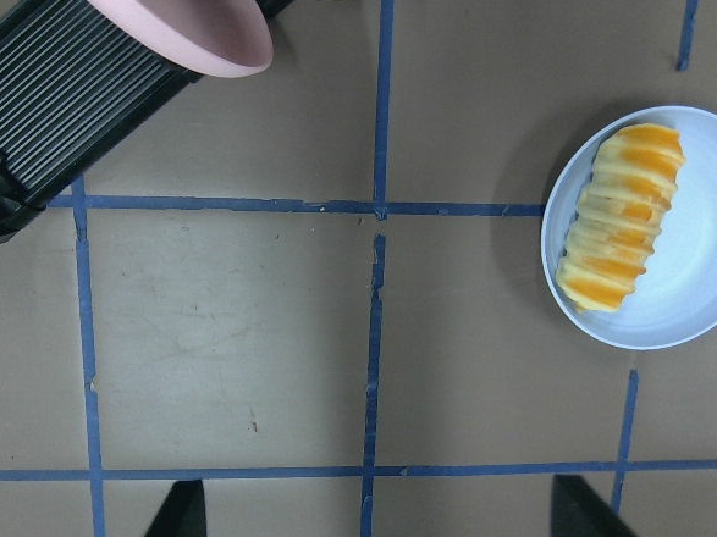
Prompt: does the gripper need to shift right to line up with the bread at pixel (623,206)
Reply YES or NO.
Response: YES

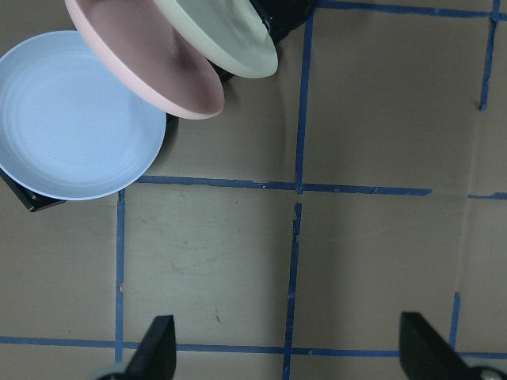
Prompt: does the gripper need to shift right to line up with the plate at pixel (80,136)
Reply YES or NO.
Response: NO

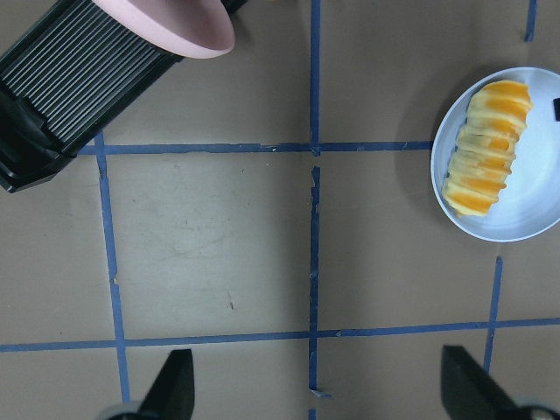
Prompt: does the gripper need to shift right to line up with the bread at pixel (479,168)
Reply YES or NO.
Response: YES

